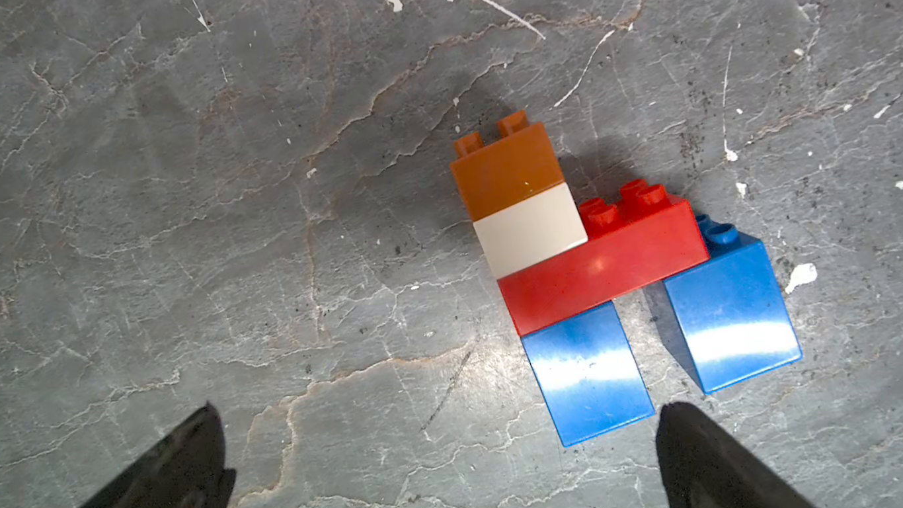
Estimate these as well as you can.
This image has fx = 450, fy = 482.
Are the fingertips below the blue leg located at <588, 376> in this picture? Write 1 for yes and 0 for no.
1.
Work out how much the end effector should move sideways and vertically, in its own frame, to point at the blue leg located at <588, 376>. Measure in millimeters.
45mm right, 26mm down.
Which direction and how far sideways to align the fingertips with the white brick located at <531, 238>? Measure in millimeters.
26mm right.
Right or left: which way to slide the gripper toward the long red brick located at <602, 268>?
Right.
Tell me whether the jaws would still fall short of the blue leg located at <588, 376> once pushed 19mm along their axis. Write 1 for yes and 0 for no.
1
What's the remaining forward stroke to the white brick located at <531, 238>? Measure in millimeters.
55mm.
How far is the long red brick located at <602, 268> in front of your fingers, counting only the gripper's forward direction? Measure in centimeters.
5.1cm.
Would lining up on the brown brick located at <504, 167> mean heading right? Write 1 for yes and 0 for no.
1
